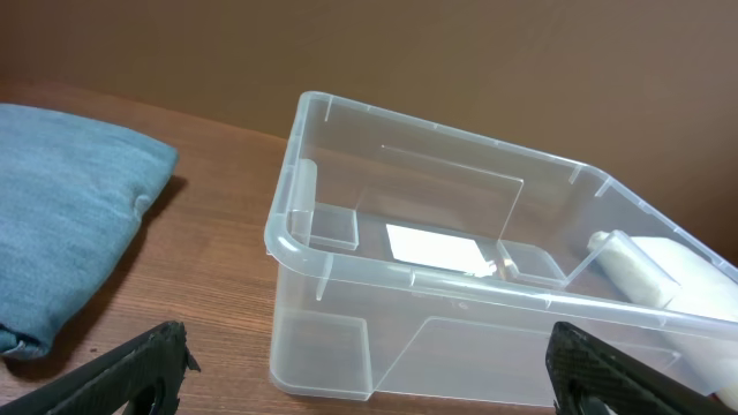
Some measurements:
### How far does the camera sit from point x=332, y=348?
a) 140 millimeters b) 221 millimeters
b

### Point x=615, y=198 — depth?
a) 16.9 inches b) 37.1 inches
a

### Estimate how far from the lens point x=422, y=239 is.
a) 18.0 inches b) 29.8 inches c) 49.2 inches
a

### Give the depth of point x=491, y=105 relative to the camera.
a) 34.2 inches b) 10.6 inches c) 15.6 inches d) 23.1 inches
d

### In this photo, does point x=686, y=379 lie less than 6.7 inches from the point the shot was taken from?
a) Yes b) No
b

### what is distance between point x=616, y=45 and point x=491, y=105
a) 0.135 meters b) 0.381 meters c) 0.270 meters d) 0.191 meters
d

